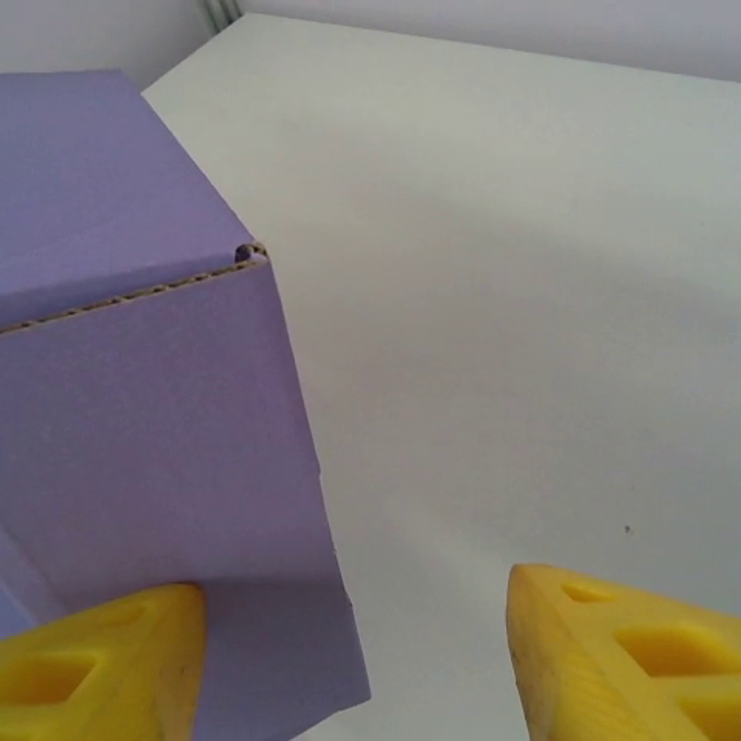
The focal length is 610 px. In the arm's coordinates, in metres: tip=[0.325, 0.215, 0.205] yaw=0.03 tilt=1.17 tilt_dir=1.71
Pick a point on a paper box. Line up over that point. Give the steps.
Paper box: at (82, 392)
Going straight down, the gripper lands at: (359, 623)
Gap right in the image ≈ -0.019 m
Gap up in the image ≈ 0.010 m
Image right, in the arm's axes = (cos(yaw), sin(yaw)) = (cos(0.03), sin(0.03)) = (1.000, 0.030)
Image up, in the arm's axes = (-sin(yaw), cos(yaw)) = (-0.030, 1.000)
Move = gap right * image right + gap up * image up = -0.019 * (1.000, 0.030) + 0.010 * (-0.030, 1.000) = (-0.019, 0.009) m
Target = tip + move = (0.325, 0.215) + (-0.019, 0.009) = (0.306, 0.224) m
Distance to move = sqrt((-0.019)^2 + 0.009^2) = 0.021 m
Already lined up (within 0.02 m)? 0.021 >= 0.02, so no
